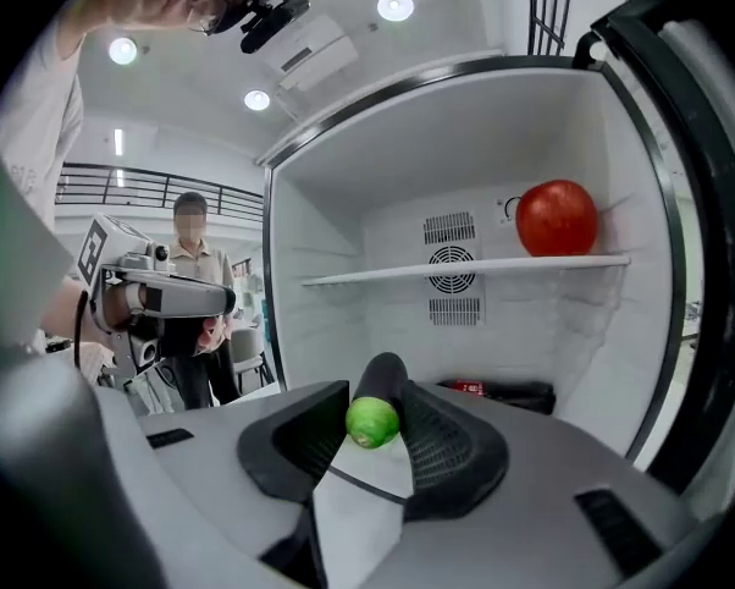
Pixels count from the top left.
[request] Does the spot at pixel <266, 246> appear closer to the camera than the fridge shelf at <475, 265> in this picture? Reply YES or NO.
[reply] NO
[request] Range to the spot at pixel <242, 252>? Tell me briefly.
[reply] The spot at pixel <242, 252> sits 205.3 inches from the camera.
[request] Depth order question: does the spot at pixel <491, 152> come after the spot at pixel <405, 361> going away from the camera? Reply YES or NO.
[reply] NO
